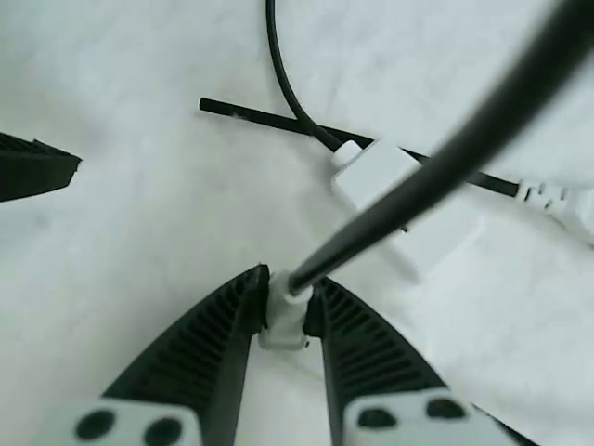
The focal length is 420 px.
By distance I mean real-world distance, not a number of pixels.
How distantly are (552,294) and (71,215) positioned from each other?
0.18m

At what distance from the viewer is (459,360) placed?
145 millimetres

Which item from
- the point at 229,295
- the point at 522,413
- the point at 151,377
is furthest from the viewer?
the point at 522,413

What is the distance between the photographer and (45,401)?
0.15 meters

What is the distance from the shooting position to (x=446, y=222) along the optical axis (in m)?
0.15

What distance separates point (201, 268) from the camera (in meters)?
0.16

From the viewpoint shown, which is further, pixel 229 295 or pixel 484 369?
pixel 484 369

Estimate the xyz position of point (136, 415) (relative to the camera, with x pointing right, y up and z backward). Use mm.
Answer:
(-27, -34, -74)

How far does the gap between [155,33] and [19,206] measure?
0.298 feet

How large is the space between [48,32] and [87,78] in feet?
0.10

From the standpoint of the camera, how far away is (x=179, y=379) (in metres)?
0.09

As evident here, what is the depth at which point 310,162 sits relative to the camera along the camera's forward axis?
16.4cm

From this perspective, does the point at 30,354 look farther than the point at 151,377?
Yes

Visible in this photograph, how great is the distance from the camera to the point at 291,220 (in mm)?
160

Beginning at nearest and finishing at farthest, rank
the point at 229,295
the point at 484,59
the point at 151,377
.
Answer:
the point at 151,377 < the point at 229,295 < the point at 484,59

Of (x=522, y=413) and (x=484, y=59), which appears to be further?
(x=484, y=59)

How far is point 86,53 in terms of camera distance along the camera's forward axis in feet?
0.60

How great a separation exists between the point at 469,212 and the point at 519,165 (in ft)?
0.09

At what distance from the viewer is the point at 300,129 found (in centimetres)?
16.7

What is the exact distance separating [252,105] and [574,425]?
6.36 inches

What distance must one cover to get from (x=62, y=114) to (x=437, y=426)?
0.18m

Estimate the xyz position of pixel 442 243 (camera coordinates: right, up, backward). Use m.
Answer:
(0.053, -0.009, -0.147)

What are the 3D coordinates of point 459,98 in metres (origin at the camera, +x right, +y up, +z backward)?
(0.065, 0.046, -0.164)
